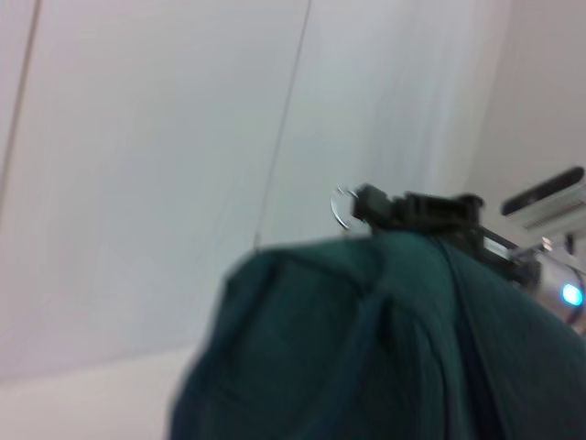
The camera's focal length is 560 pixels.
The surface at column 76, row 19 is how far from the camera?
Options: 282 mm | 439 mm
439 mm
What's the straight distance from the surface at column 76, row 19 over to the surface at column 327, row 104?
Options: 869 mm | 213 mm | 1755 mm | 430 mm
430 mm
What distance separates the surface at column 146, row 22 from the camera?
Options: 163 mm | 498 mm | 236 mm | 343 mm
498 mm
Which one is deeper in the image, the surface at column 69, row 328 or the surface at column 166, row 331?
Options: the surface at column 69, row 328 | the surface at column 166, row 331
the surface at column 166, row 331
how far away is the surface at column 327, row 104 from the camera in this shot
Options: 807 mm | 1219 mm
807 mm
